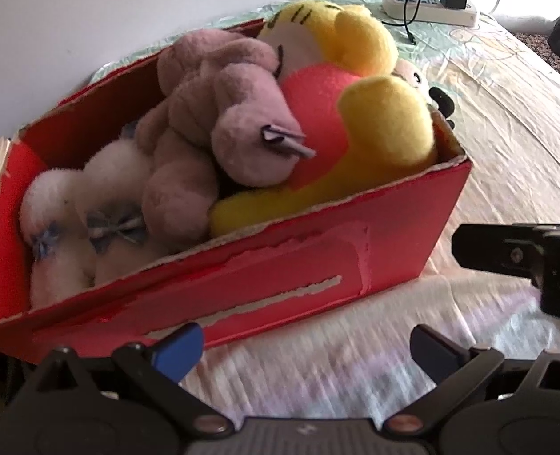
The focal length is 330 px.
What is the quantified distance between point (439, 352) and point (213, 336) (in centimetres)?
15.4

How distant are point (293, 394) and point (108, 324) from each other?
0.432 ft

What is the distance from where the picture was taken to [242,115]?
132 millimetres

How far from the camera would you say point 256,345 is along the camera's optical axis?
22.8 centimetres

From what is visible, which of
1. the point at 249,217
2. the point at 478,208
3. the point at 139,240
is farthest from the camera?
the point at 478,208

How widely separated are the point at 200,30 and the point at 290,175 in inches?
5.20

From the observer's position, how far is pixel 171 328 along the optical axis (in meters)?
0.177

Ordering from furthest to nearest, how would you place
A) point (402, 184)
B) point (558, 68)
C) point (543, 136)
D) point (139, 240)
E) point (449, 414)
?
point (558, 68)
point (543, 136)
point (139, 240)
point (402, 184)
point (449, 414)

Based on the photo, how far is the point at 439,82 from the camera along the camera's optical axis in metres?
0.355

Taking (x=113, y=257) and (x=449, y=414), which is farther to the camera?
(x=113, y=257)

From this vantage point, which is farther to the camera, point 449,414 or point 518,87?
point 518,87

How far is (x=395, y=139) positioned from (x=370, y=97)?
0.82 inches

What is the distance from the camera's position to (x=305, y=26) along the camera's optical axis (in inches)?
6.87

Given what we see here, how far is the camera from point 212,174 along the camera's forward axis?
0.172 meters

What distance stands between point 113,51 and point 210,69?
1.736 ft

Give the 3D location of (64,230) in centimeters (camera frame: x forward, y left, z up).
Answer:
(19.7, 15.2, 0.0)

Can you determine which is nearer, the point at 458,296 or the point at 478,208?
the point at 458,296

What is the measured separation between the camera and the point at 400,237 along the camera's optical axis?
0.544ft

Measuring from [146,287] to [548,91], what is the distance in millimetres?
534

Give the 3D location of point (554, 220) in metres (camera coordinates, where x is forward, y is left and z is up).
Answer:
(0.235, -0.259, 0.011)

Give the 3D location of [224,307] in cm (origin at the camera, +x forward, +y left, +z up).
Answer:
(17.4, 3.1, -4.3)

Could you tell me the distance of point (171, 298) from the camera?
0.487 feet

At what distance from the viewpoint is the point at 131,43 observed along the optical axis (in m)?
0.531
